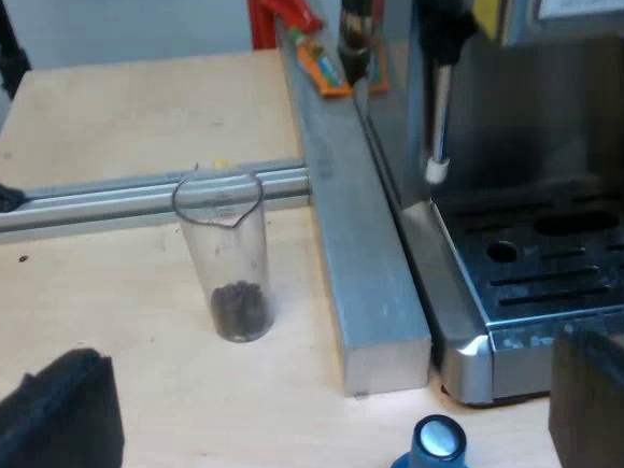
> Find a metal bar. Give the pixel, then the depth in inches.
(x=364, y=260), 16.2 in
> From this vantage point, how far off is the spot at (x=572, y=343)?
Maybe 4.3 in.
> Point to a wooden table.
(x=127, y=121)
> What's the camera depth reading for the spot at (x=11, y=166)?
About 23.1 in.
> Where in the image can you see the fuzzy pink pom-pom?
I'd need a view that shows the fuzzy pink pom-pom, and this one doesn't.
